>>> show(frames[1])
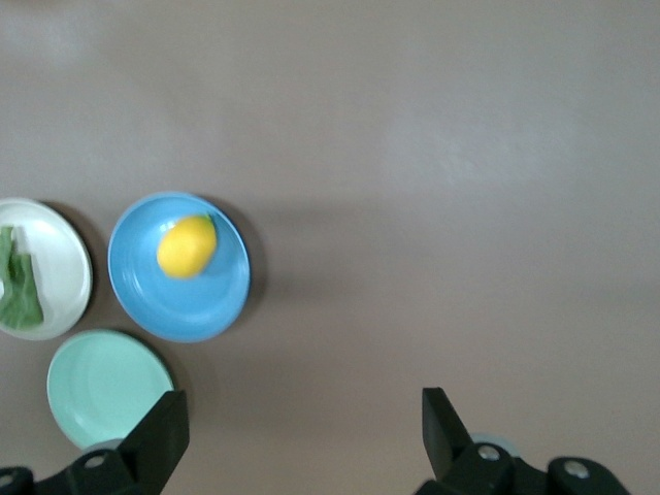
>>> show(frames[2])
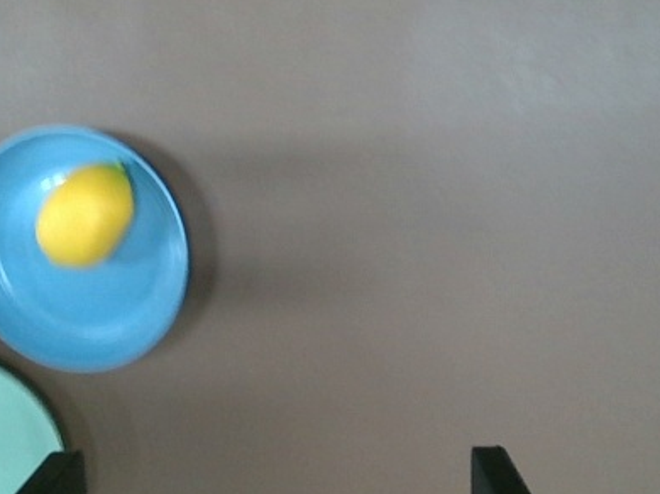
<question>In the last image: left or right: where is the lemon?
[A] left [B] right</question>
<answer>A</answer>
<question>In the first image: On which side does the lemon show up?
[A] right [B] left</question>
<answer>B</answer>
